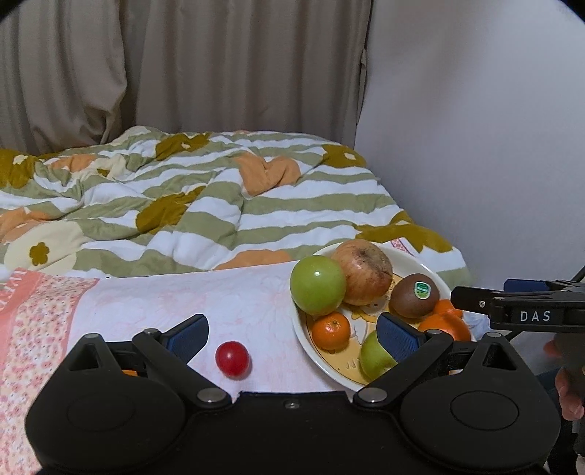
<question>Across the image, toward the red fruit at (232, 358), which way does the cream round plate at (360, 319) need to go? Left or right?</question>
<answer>left</answer>
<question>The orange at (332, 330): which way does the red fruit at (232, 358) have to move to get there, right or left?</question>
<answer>right</answer>
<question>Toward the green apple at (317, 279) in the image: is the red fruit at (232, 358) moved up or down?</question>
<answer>up</answer>
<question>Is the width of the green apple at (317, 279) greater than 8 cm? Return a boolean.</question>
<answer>false</answer>
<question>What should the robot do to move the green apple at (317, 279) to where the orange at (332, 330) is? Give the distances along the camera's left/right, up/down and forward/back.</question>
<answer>right 1.4 cm, down 4.9 cm and forward 0.6 cm</answer>
